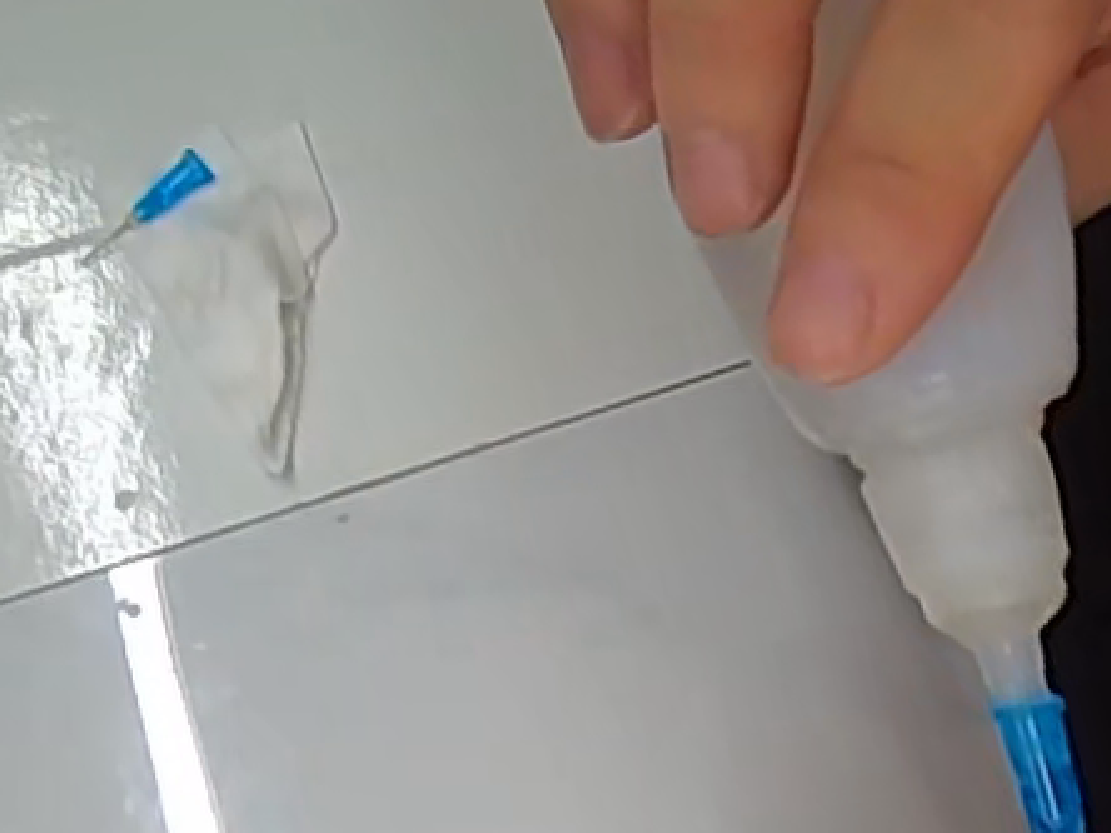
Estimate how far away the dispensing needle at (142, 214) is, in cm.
28.5
